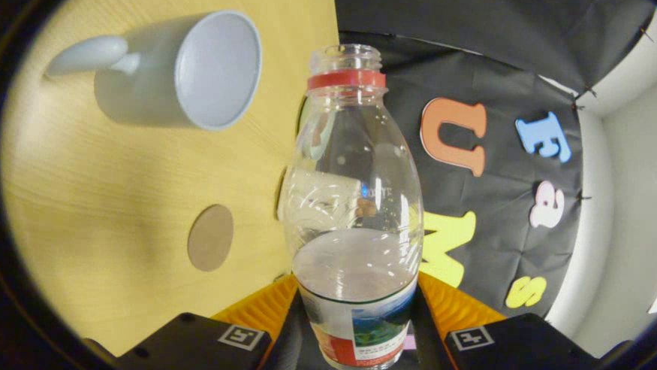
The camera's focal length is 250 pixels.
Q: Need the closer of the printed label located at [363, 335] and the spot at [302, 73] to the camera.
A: the printed label located at [363, 335]
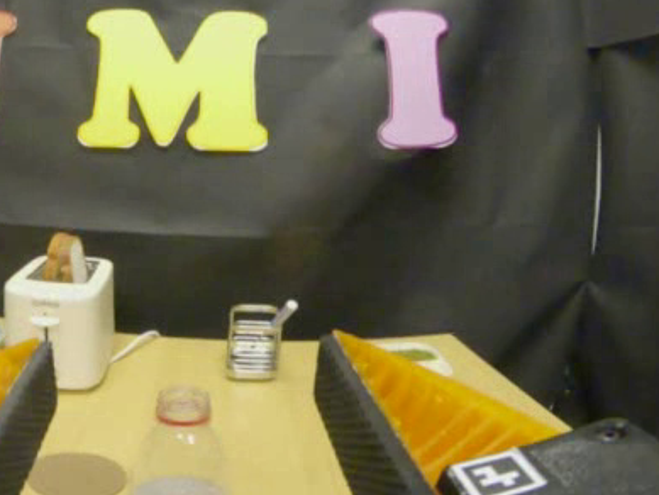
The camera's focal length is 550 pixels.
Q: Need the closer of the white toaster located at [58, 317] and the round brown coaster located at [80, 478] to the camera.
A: the round brown coaster
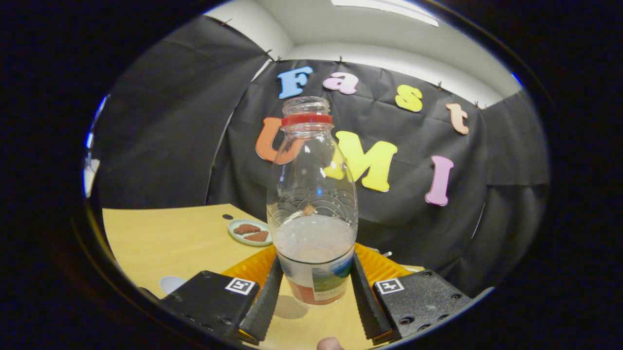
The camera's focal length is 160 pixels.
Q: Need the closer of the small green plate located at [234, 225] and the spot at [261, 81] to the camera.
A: the small green plate located at [234, 225]
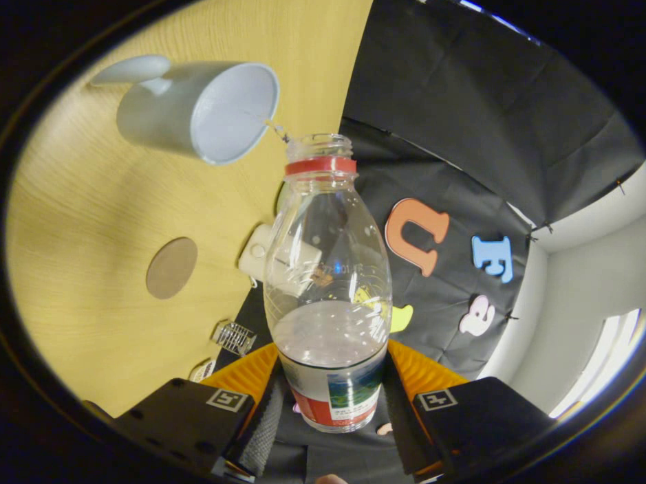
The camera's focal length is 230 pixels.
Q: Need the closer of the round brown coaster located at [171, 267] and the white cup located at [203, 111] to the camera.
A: the white cup
